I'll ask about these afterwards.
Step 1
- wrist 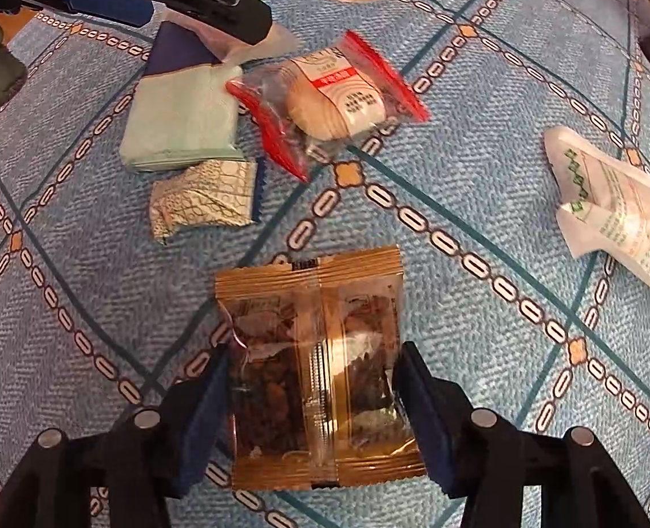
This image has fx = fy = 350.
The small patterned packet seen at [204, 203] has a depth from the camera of 0.127 metres.
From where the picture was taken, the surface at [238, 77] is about 0.134 metres away.
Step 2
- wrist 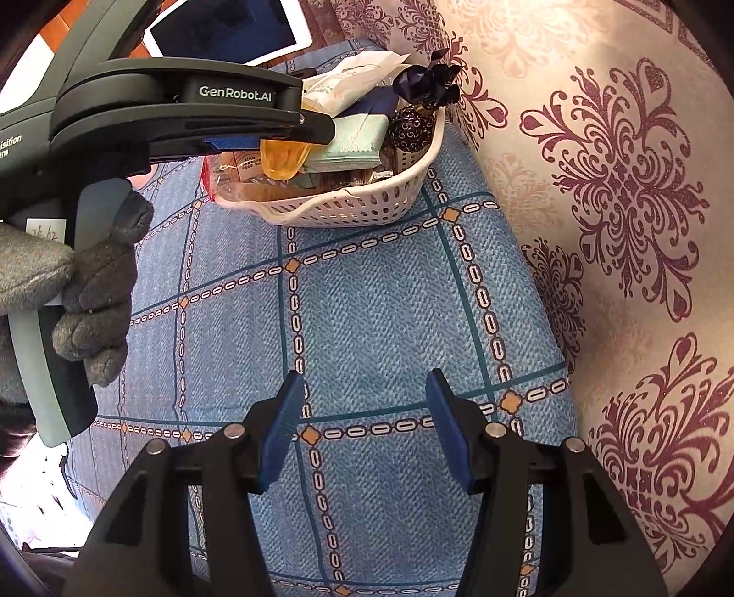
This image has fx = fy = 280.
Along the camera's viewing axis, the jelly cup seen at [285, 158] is 0.137 metres out.
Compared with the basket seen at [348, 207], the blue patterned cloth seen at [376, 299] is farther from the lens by 0.039 metres.
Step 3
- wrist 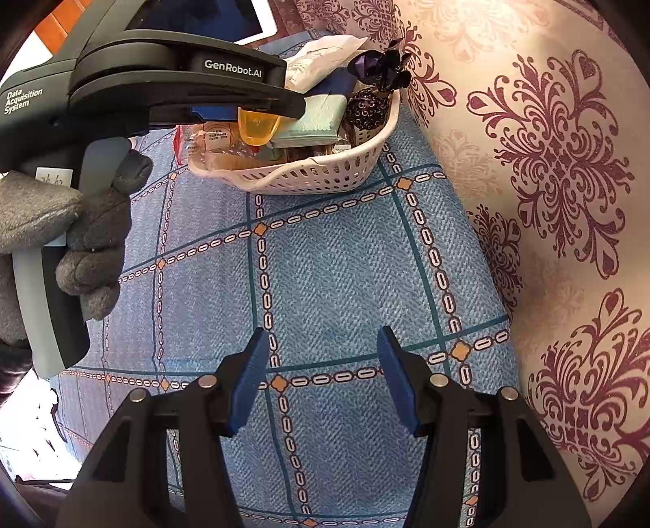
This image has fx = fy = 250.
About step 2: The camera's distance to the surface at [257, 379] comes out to 0.191 metres.
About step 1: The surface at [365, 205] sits 0.137 metres from the camera.
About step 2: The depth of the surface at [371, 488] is 0.147 metres.
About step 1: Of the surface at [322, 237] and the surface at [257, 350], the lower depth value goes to the surface at [257, 350].
